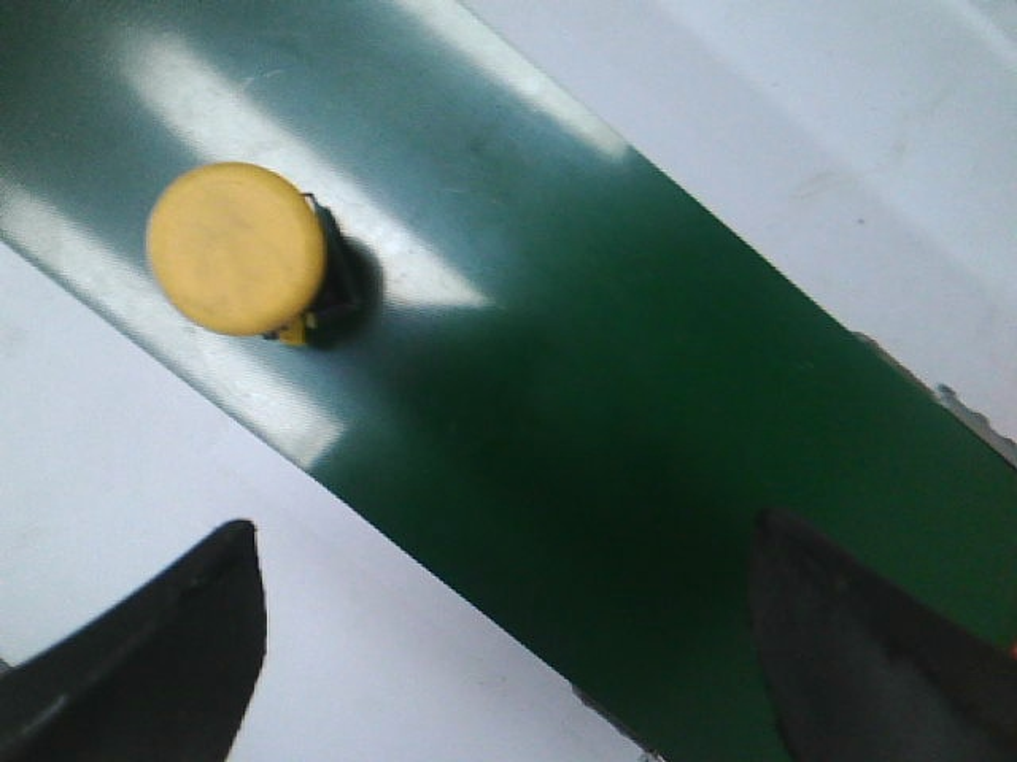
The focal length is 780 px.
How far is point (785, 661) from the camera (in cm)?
10.2
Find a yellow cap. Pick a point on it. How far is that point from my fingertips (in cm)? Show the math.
Where the fingertips would meet: pixel (523, 577), depth ≈ 11.7 cm
Yellow cap: pixel (234, 234), depth ≈ 17.0 cm
Forward = object depth - fingertip depth = 17.0 - 11.7 = 5.3 cm
Right of the fingertips ≈ -6.1 cm
Down from the fingertips ≈ -6.0 cm
Distance = sqrt(forward^2 + right^2 + down^2) = sqrt(5.3^2 + (-6.1)^2 + (-6.0)^2) = 10.1 cm
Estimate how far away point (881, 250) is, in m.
0.322
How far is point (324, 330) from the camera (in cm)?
24.5
